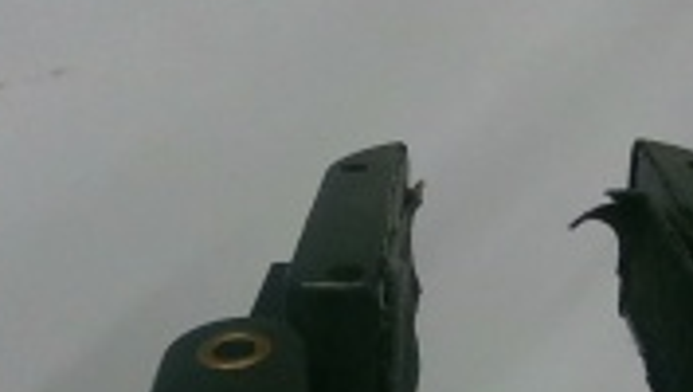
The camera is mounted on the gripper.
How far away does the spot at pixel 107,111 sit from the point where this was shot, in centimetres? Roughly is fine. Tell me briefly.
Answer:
The spot at pixel 107,111 sits about 21 cm away.
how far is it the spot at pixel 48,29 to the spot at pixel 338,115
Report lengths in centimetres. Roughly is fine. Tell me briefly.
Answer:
7 cm
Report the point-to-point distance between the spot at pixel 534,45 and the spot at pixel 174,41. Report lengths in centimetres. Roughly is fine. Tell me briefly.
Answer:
It's about 10 cm.
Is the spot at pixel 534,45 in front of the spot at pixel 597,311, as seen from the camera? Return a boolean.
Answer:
False
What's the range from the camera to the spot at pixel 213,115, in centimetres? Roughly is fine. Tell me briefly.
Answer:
I'd say 21 cm.
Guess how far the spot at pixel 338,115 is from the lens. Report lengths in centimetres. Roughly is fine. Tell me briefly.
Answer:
The depth is 22 cm.
